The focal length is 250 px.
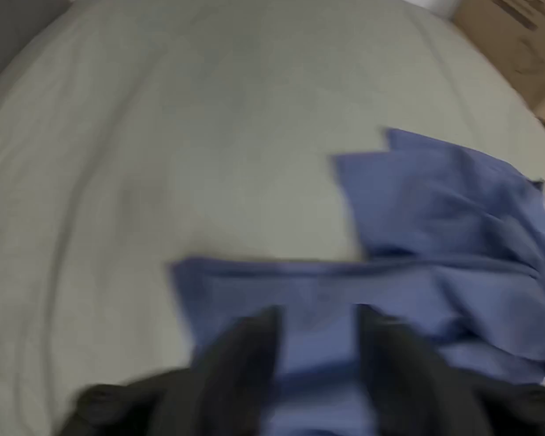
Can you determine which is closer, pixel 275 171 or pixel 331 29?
pixel 275 171

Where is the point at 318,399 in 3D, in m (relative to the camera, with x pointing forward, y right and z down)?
(0.143, 0.026, 0.126)

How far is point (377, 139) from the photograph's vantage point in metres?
0.247

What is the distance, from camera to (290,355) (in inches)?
6.09

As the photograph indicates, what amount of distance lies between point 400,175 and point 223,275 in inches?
7.50

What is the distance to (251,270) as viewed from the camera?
0.180 m

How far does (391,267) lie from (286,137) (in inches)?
6.05

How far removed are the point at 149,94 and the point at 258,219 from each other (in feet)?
0.656

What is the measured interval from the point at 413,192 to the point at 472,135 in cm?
19.7

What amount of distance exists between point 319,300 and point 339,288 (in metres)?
0.017

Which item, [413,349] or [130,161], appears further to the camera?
[130,161]

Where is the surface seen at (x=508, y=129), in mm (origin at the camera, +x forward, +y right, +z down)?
(313, 449, -171)

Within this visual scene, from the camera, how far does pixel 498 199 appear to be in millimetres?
211

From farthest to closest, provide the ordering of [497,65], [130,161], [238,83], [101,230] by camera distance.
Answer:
1. [497,65]
2. [238,83]
3. [130,161]
4. [101,230]

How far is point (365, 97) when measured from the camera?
0.907 feet

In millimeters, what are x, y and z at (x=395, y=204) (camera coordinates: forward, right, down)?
(213, 114, -12)

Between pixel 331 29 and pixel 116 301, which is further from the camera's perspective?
pixel 331 29

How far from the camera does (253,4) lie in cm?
37.9

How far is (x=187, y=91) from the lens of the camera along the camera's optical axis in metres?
0.253

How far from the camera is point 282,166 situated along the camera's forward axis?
0.726 feet

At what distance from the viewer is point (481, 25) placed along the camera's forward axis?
0.490 m

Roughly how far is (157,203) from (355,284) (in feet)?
0.551

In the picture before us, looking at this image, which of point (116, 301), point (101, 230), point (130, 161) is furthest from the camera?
point (130, 161)
